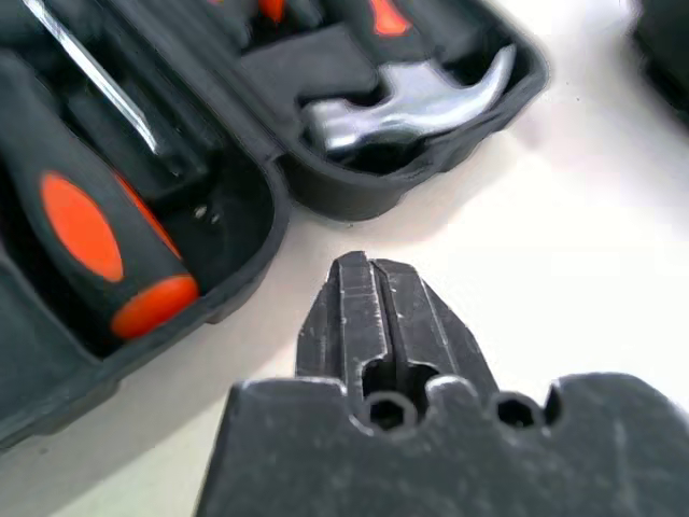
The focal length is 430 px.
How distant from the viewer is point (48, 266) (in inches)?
4.16

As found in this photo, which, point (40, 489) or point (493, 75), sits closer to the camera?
point (40, 489)

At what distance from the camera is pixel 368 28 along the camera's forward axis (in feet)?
0.584

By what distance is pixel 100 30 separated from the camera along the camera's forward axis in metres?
0.147

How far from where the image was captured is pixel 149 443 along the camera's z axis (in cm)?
10.9

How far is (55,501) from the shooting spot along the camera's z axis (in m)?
0.098

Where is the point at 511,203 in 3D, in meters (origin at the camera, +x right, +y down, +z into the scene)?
(0.076, -0.024, 0.189)

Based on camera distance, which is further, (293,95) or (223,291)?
(293,95)

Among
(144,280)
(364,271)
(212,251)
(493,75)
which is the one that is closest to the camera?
(364,271)

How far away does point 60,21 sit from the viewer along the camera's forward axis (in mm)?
144

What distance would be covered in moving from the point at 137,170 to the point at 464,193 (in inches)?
5.03

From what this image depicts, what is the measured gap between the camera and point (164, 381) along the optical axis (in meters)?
0.117

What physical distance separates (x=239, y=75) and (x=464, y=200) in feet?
0.335

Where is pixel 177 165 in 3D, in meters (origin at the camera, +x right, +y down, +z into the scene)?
(-0.052, -0.029, 0.134)

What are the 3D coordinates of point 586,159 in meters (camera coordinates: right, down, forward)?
(0.128, -0.050, 0.220)

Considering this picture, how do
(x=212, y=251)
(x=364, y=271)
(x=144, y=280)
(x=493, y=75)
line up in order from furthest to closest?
(x=493, y=75)
(x=212, y=251)
(x=144, y=280)
(x=364, y=271)

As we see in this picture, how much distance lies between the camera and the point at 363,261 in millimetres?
90

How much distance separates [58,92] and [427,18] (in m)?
0.156

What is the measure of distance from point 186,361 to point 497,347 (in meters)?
0.104

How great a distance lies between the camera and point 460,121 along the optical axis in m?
0.170

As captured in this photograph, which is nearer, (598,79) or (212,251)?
(212,251)

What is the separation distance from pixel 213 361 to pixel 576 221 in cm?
16.8

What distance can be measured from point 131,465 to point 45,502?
19 mm
